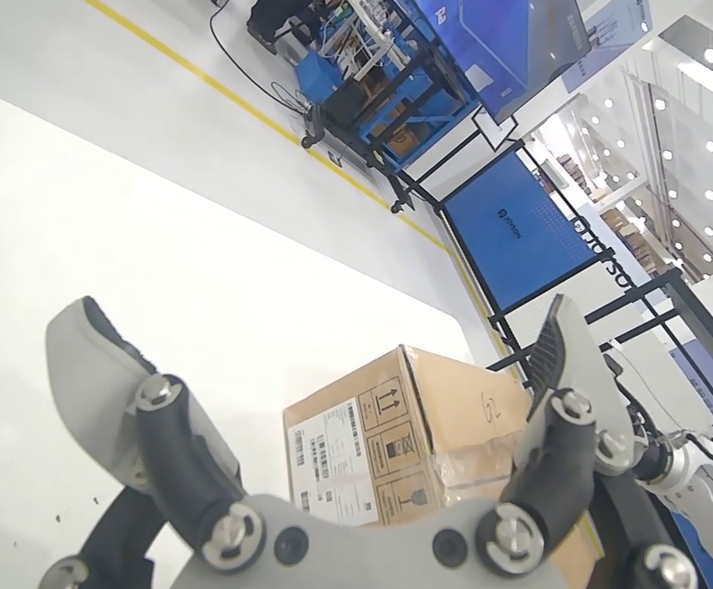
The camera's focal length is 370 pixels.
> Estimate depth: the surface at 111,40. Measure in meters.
1.5
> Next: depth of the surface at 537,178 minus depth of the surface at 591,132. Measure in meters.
-1.3
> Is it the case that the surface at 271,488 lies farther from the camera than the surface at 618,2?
Nope.
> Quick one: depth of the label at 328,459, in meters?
0.3
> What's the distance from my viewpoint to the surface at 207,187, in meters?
1.5
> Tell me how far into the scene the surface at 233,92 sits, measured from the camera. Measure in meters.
2.1
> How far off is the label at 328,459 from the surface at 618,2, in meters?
3.9
